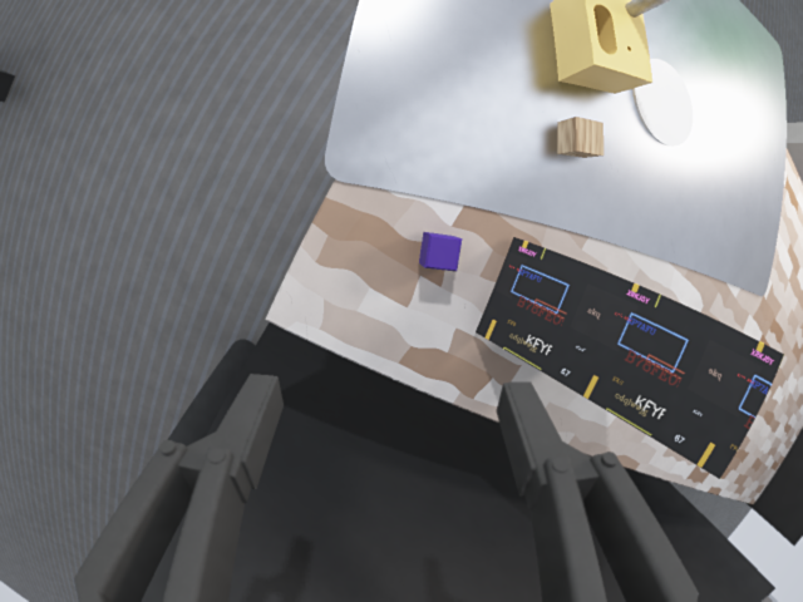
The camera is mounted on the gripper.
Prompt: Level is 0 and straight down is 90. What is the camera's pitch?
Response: 73°

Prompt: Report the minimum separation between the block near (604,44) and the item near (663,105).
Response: 2.5 centimetres

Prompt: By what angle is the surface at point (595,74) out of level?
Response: 90°

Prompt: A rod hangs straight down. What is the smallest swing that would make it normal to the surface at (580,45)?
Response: 90°

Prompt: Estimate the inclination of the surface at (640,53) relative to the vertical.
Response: 90°

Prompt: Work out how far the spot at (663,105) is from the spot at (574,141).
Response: 15.2 centimetres

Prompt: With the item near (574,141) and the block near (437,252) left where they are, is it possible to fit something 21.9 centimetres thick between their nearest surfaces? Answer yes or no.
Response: no

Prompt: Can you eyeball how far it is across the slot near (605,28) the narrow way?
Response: 2.0 centimetres

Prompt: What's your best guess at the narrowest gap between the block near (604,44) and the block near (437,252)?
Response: 17.3 centimetres

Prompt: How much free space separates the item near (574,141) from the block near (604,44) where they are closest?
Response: 3.9 centimetres

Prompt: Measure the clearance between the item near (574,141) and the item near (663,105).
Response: 7.6 centimetres

